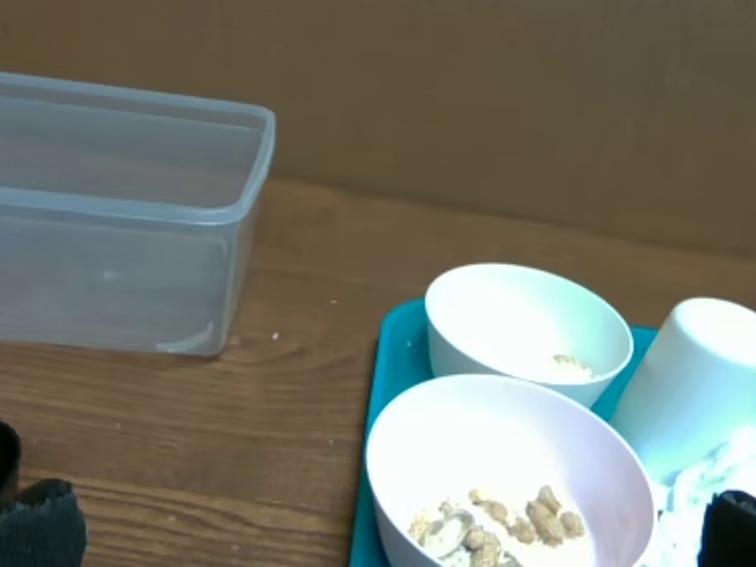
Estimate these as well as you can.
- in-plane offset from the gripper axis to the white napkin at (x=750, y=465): 168 mm to the right, 138 mm down
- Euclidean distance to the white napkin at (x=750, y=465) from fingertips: 273 mm
